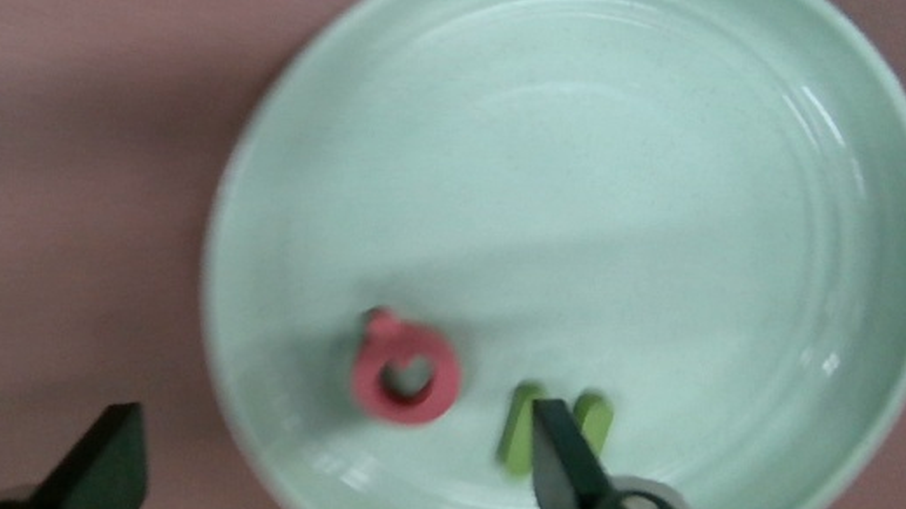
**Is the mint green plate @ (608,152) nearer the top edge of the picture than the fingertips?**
Yes.

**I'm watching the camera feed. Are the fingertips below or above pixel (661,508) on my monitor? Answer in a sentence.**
In the picture, the fingertips are above pixel (661,508).

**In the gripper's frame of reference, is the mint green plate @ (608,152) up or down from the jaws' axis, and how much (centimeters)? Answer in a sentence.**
Move 6.0 centimeters up.

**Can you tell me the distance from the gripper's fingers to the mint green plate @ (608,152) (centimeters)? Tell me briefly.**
10.5 centimeters away.

